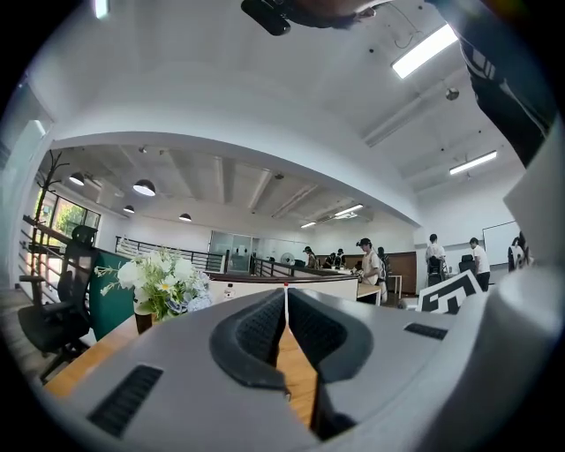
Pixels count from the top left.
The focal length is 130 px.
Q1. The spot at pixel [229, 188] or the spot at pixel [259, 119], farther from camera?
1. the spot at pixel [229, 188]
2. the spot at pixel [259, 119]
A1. 1. the spot at pixel [229, 188]

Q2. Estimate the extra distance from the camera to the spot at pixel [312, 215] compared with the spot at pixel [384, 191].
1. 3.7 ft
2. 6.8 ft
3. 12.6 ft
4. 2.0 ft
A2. 3. 12.6 ft

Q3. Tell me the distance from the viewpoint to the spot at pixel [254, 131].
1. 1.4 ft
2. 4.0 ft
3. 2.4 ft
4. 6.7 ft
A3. 2. 4.0 ft

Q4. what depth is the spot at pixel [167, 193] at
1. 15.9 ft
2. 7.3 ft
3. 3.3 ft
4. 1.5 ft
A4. 1. 15.9 ft

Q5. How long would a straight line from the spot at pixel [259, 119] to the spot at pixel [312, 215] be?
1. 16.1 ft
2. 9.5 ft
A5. 1. 16.1 ft

